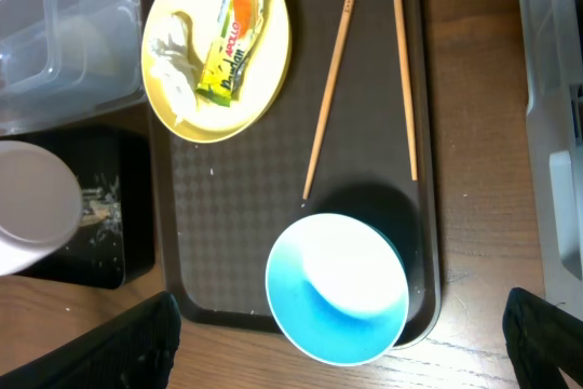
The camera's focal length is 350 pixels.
fingertip approach distance the blue bowl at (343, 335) ... 148 mm
alignment offset from the tool axis to the blue bowl ... 7 mm to the right, then 162 mm down
